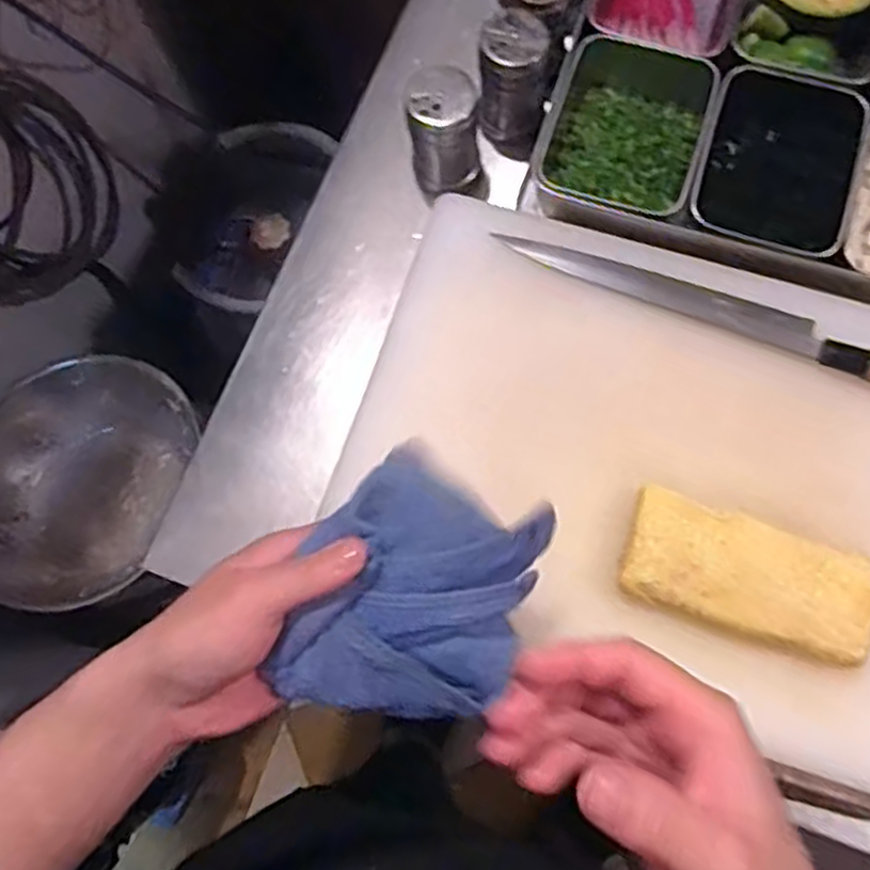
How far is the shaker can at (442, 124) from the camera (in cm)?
58.1
